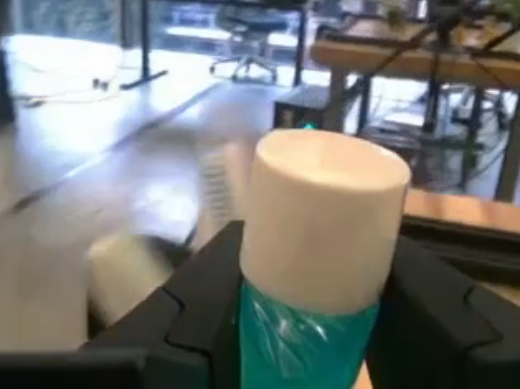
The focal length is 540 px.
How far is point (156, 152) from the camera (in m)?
3.089
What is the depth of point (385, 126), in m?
2.939
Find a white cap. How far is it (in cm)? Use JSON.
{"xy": [329, 182], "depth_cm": 7.1}
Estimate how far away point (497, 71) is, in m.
1.538
